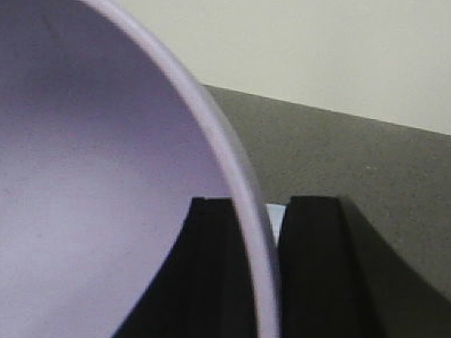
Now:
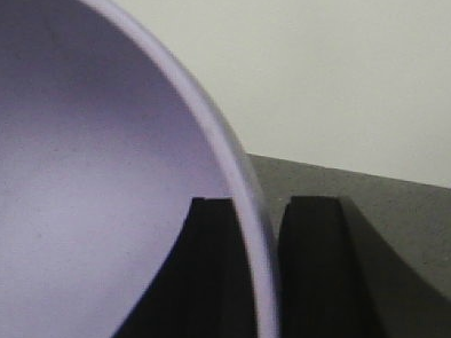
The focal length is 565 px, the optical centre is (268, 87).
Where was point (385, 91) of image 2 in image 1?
[389, 49]
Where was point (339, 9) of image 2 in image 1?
out of view
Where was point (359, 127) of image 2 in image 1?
[366, 79]
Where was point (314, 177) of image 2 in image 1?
[326, 117]
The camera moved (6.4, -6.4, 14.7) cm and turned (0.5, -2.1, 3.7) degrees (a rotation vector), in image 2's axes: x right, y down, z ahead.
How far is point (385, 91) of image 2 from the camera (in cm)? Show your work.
In image 1: (389, 49)
Lens distortion: small
Corrected for the turn = (389, 49) rotated by (-0.5, 2.1, -3.7) degrees = (408, 45)
Shift in y = 45 - 91 = -46 px
Pixels from centre = 45 - 87 = -42 px
Depth = (focal length * move down - pixels from centre * move ahead) / shift = (565 * (-6.4) - (-42) * 14.7) / (-46) = (-3616 - (-617.4)) / (-46) = -2998.6 / (-46) = 65.2 cm
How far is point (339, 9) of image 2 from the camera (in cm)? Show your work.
In image 1: out of view, so can't triangulate
Estimated depth ≈ 64.7 cm
